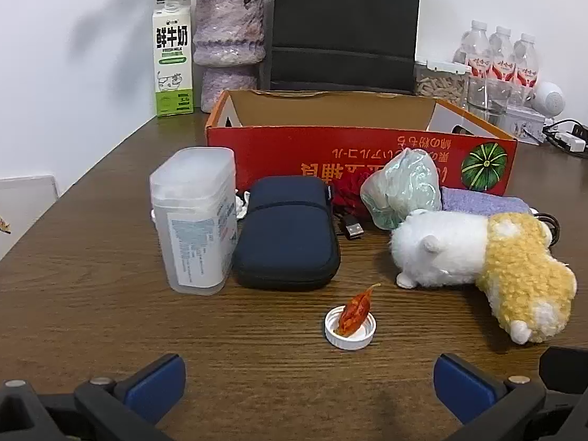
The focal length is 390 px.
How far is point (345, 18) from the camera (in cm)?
58.8
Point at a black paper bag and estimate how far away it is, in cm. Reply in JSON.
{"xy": [347, 6], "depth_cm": 57.7}
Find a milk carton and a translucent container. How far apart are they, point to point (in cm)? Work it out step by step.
Milk carton: pixel (171, 17), depth ≈ 58.5 cm
Translucent container: pixel (192, 188), depth ≈ 22.0 cm
Offset across the image ≈ 44.0 cm
Depth offset = 58.5 - 22.0 = 36.5 cm
Total distance = √(offset across the image² + depth offset²) = √(44.0² + 36.5²) = 57.2 cm
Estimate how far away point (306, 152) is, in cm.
35.9
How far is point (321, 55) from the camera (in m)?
0.626
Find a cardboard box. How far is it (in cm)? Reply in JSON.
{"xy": [277, 134], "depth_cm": 34.7}
